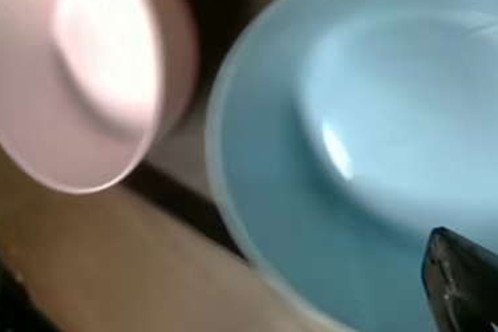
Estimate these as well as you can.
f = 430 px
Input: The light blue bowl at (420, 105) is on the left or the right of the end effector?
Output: Right
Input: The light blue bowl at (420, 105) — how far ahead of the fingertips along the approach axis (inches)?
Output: Roughly 2.8 inches
